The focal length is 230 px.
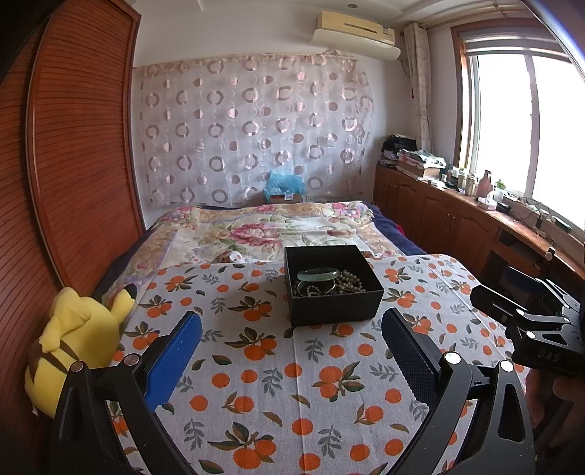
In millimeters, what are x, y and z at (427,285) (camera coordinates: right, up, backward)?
(260, -72, -375)

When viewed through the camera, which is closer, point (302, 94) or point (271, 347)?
point (271, 347)

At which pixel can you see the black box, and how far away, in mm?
(330, 285), 358 mm

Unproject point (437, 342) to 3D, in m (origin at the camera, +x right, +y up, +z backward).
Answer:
(0.212, -0.138, -0.259)

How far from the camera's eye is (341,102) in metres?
1.787

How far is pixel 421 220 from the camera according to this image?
1602mm

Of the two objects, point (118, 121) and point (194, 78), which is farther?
point (194, 78)

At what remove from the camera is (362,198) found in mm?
2295

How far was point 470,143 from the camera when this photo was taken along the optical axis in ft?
4.478

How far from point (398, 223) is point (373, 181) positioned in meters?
0.589

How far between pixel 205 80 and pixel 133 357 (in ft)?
7.326

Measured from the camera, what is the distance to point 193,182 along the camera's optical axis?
1942 millimetres

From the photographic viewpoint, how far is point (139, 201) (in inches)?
44.24

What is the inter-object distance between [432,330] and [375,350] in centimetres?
10.8

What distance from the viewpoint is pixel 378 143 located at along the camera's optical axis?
204.4 cm

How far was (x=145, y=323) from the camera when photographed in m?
0.281

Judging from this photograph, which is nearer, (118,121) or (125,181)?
(118,121)

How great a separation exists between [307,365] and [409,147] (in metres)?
2.264
